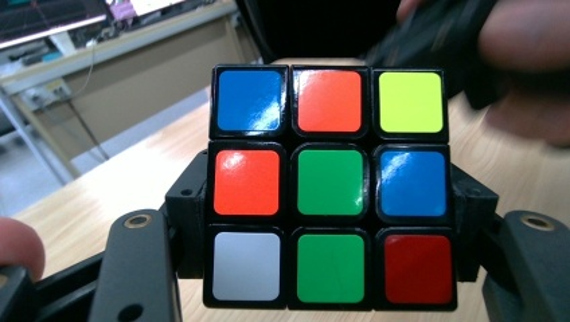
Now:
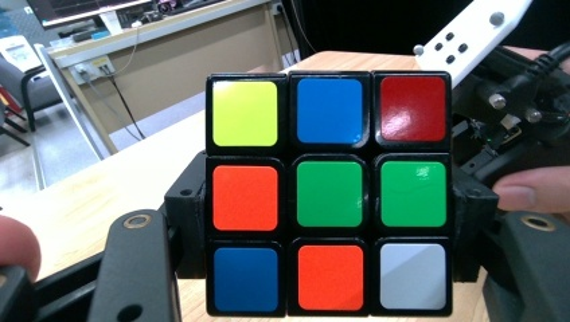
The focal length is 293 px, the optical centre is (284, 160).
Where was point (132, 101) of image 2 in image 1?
[93, 123]
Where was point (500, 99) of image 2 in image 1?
hidden
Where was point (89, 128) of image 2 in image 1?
[48, 154]
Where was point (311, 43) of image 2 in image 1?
[271, 50]
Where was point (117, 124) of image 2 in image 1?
[79, 147]
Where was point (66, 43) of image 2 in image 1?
[15, 68]
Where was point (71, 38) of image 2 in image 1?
[20, 62]
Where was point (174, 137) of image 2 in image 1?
[129, 160]
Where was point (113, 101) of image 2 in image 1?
[72, 125]
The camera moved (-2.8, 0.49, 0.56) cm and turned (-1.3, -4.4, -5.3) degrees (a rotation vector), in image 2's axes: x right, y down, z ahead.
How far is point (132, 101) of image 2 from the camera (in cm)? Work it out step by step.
Match in image 1: (93, 123)
Lens distortion: small
With the camera's turn undone = (93, 123) rotated by (1.3, 4.4, 5.3) degrees = (127, 102)
Disparity in x = 127 - 132 = -5 px, too small to triangulate
Depth: about 144.8 cm
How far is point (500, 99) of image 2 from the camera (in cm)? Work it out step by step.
Match in image 1: hidden, so can't triangulate
Depth: about 13.9 cm
